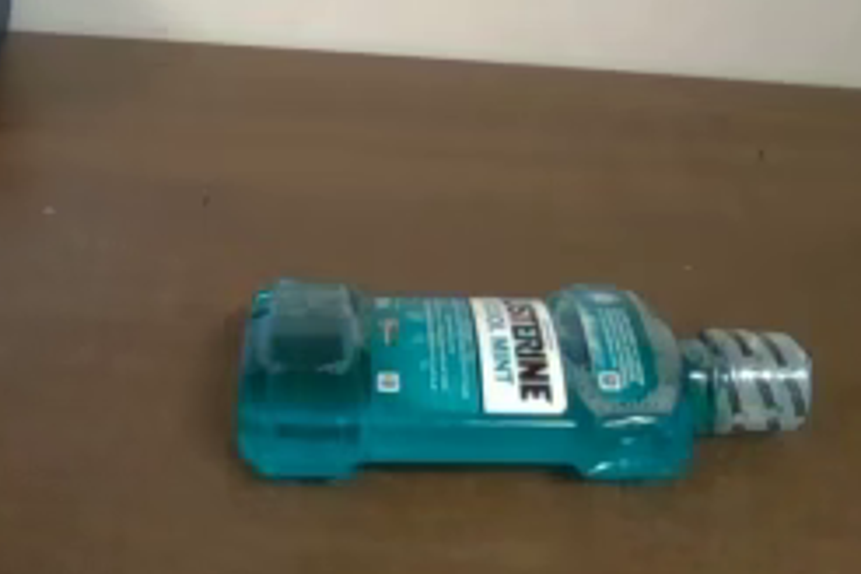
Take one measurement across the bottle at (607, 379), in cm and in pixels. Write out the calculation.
Actual span: about 17.4 cm
Opposite edges: (243, 379), (810, 379)
Span in pixels = 810 - 243 = 567 px
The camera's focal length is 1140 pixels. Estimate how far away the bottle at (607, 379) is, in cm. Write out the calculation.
Depth = focal length * actual span / span in pixels = 1140 * 17.4 / 567 = 35.0 cm
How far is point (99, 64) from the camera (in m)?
0.602
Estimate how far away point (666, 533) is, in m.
0.329
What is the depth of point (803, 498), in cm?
34.5
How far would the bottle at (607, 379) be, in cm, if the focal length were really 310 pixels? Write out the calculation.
Depth = focal length * actual span / span in pixels = 310 * 17.4 / 567 = 9.5 cm
